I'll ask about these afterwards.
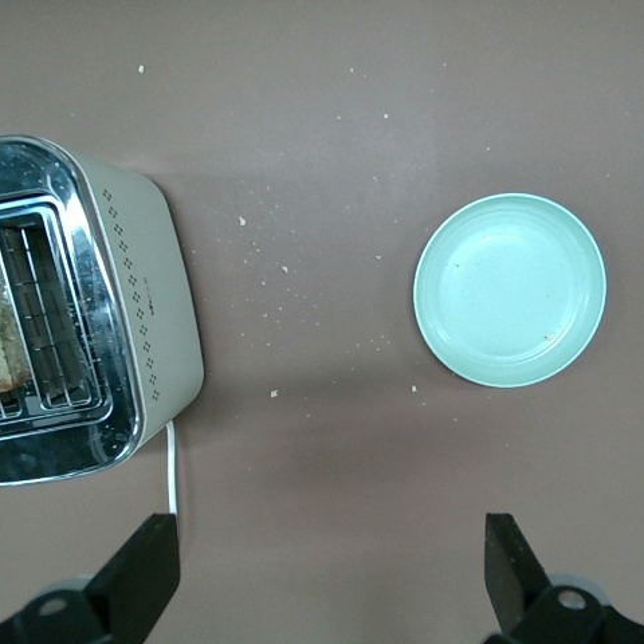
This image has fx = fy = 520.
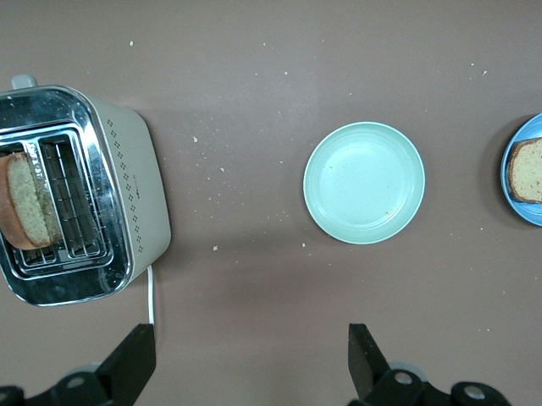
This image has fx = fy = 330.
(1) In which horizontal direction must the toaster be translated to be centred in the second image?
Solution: Right
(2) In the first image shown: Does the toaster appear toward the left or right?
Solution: Left
